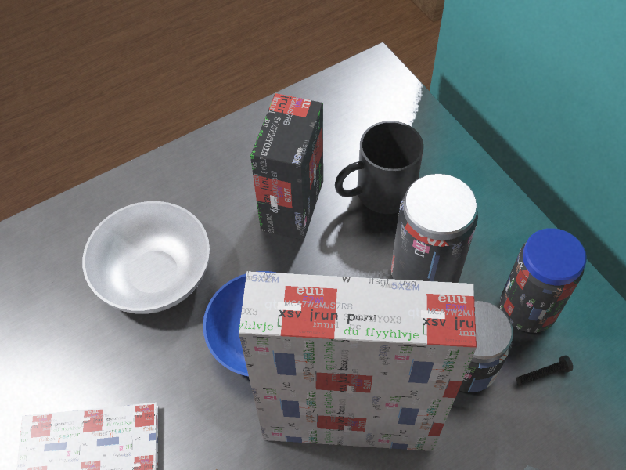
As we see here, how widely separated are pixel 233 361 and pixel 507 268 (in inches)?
14.05

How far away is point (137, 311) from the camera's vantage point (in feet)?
2.87

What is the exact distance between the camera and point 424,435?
0.79 meters

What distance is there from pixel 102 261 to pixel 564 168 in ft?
2.18

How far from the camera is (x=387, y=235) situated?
976 millimetres

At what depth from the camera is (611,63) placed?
0.93 metres

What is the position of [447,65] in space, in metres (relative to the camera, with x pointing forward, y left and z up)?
(1.266, -0.223, 0.281)

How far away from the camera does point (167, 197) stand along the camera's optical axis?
101.2 centimetres

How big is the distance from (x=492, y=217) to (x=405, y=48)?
148.8 cm

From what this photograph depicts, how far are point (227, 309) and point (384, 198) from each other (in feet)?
0.80

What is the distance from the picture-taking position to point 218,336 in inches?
34.83

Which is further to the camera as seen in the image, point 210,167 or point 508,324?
point 210,167

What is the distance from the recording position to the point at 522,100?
1.13 meters

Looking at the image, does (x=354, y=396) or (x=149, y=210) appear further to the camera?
(x=149, y=210)

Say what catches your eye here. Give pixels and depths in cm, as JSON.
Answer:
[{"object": "jar", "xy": [434, 229], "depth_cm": 79.8}, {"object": "bolt", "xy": [547, 370], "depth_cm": 86.3}, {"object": "box", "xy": [355, 357], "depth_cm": 62.3}, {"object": "bowl", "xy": [146, 257], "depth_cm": 95.9}]

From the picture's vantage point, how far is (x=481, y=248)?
96.3 centimetres

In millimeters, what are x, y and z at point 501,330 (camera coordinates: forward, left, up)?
(798, -198, -100)

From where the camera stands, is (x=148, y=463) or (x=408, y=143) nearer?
(x=148, y=463)
